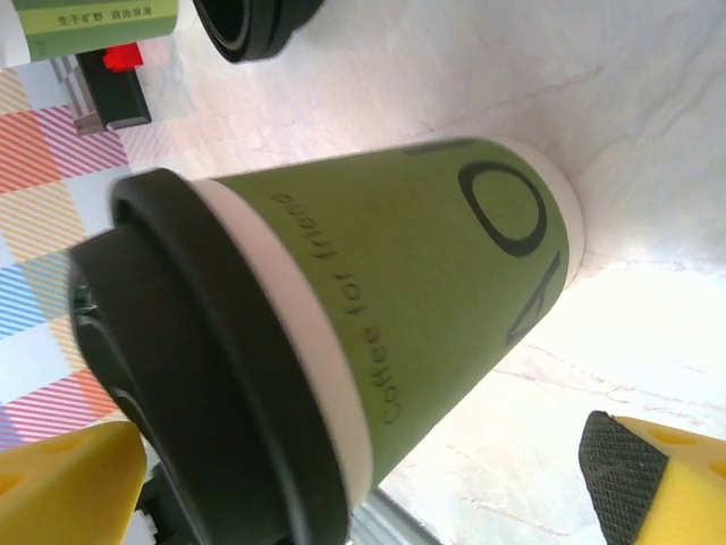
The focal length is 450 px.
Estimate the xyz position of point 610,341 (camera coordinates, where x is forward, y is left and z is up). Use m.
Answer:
(0.138, -0.079, -0.021)

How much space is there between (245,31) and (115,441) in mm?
149

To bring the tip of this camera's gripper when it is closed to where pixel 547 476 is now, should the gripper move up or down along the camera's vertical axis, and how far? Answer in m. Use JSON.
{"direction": "down", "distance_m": 0.049}

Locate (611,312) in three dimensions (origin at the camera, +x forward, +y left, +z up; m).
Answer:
(0.134, -0.077, -0.012)

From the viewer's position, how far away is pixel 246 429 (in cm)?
6.5

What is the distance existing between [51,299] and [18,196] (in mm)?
139

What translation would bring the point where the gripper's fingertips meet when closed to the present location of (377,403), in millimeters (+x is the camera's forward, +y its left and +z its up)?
(-19, -2, 13)

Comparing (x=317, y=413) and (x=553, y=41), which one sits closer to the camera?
(x=317, y=413)

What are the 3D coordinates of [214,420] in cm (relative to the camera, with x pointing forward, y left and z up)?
(6.4, 2.1, -2.1)

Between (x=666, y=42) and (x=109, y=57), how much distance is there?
42.2cm

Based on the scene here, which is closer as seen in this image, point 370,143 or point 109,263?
point 109,263

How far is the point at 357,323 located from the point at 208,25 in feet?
0.618

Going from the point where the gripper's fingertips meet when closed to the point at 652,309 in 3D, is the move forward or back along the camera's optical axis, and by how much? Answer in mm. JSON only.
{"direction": "forward", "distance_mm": 31}

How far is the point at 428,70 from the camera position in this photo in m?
0.154

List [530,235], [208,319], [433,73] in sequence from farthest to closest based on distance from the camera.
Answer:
1. [433,73]
2. [530,235]
3. [208,319]

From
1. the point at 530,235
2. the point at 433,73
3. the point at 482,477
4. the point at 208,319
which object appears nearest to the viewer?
the point at 208,319

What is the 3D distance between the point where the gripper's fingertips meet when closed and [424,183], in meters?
0.057

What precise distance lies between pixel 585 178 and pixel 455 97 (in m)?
0.051

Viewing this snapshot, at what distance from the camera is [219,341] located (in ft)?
0.212

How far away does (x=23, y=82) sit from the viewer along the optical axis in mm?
537

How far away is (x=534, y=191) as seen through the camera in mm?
117

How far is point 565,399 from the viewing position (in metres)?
0.161

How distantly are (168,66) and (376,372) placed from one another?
352 mm

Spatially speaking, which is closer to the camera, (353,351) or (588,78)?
(353,351)

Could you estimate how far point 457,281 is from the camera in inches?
3.53

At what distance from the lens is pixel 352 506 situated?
0.075 meters

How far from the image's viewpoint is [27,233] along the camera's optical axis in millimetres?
570
